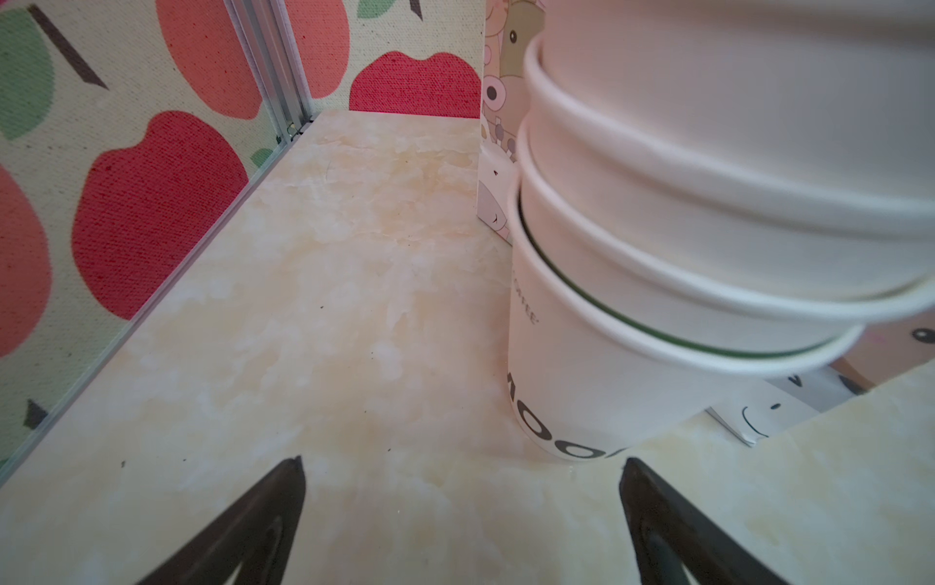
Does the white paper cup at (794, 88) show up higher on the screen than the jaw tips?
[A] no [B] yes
B
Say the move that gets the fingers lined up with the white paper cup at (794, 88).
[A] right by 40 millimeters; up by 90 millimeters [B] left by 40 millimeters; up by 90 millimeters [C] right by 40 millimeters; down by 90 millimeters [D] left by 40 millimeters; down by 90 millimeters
A
